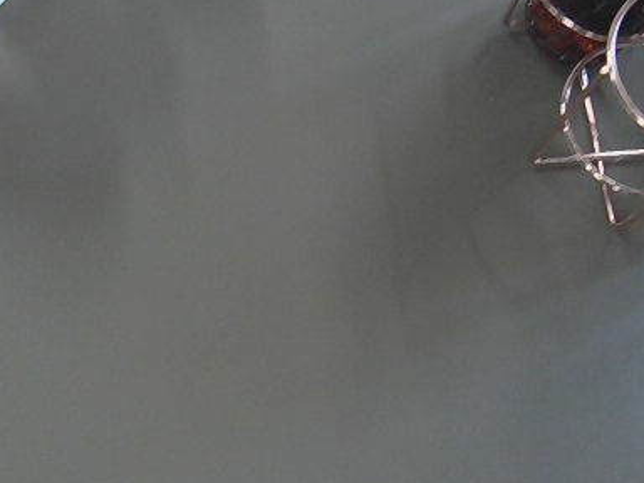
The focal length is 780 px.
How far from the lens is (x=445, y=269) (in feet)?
1.41

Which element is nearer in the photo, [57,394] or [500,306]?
[57,394]

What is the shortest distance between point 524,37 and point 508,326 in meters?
0.18

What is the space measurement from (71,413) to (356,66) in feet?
0.82

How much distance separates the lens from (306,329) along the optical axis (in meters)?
0.42

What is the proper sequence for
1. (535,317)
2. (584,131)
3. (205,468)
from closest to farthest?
(205,468), (535,317), (584,131)

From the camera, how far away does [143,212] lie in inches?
16.90

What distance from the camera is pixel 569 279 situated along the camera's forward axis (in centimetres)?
43.4

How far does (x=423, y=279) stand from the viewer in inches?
16.88

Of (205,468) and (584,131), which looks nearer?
(205,468)

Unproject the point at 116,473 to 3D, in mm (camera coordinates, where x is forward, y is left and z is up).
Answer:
(391, 103, -116)

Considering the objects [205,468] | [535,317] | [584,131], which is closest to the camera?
[205,468]

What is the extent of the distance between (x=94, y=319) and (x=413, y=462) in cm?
18.2

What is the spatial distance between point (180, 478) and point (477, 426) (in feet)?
0.51

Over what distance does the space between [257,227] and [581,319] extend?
0.18 metres

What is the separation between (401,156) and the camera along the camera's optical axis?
1.469 feet

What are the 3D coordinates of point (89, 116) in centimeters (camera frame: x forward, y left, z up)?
(44.3, 13.3, 7.1)

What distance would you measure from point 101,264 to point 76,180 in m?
0.05

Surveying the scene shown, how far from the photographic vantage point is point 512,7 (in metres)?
0.47

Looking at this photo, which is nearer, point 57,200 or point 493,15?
point 57,200

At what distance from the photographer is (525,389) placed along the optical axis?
1.363ft

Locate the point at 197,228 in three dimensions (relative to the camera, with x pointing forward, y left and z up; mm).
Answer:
(429, 69, 7)

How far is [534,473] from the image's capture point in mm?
404
